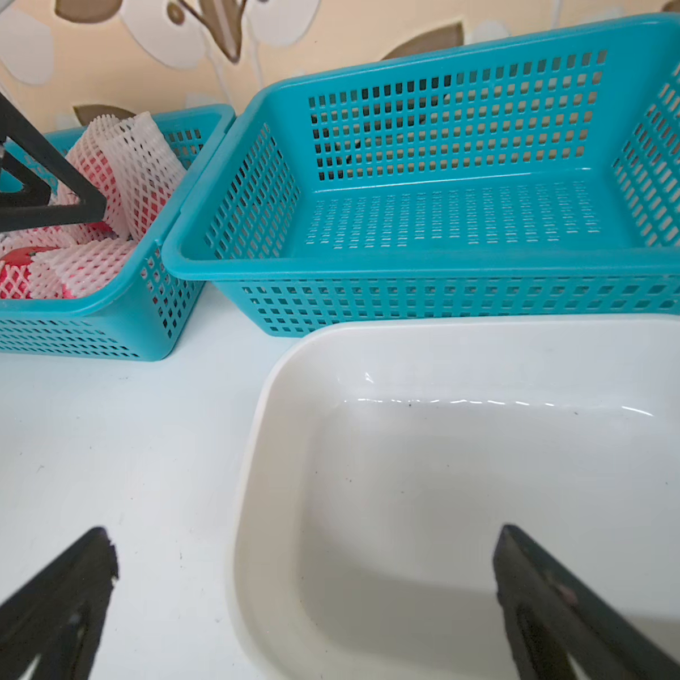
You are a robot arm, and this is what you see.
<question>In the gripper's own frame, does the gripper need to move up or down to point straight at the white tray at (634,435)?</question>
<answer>down</answer>
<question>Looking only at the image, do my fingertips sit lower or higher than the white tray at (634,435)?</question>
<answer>lower</answer>
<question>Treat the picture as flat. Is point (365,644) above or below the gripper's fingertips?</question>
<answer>below</answer>
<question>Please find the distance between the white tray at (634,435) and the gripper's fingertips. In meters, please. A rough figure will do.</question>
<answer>0.22 meters</answer>
